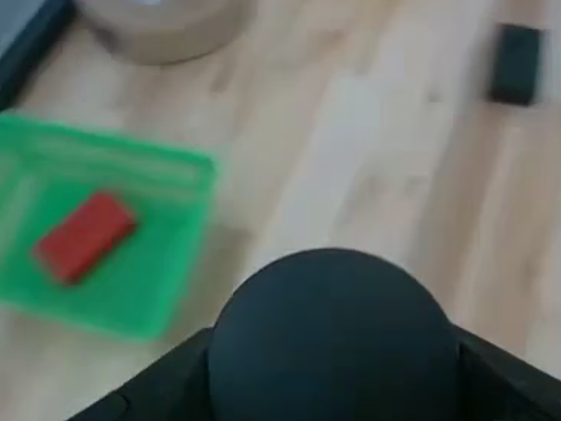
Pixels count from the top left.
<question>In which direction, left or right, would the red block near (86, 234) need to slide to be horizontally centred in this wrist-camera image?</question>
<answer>Right</answer>
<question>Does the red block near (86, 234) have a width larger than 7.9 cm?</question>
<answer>No</answer>
